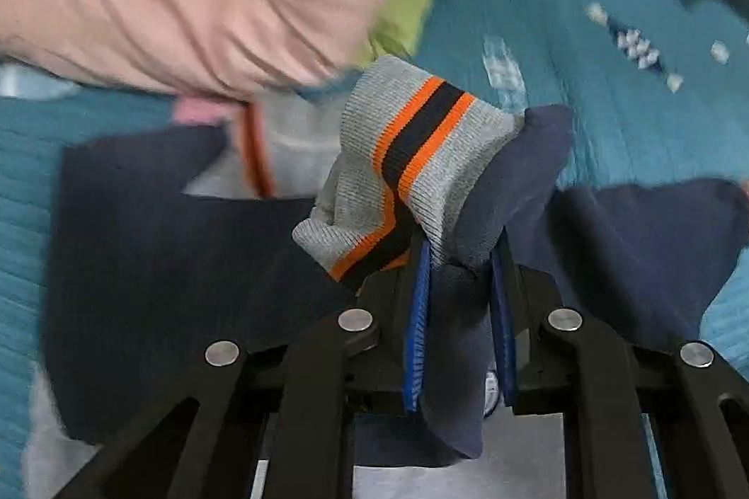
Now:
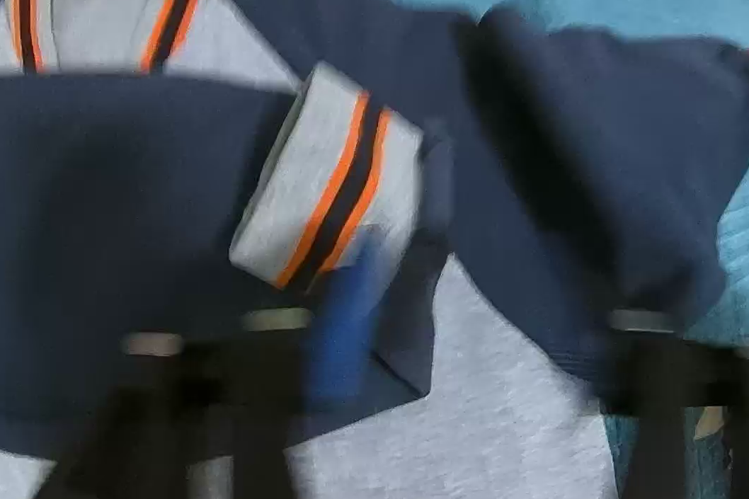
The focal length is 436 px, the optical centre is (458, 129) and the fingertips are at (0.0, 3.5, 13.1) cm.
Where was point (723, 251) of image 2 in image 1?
[707, 331]
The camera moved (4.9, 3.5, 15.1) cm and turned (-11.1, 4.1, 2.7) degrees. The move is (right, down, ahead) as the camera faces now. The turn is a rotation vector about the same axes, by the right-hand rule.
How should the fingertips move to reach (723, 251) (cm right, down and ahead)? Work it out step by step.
Same point in image 1: (707, 331)
Lens distortion: too large to triangulate
Estimated depth ≈ 27.3 cm
Right of the camera ≈ 19.8 cm
Down from the camera ≈ 9.2 cm
From the fingertips = (right, down, depth) - fingertips = (19.8, 9.2, 27.3) - (0.0, 3.5, 13.1) = (19.8, 5.7, 14.2) cm
Between the fingers? no
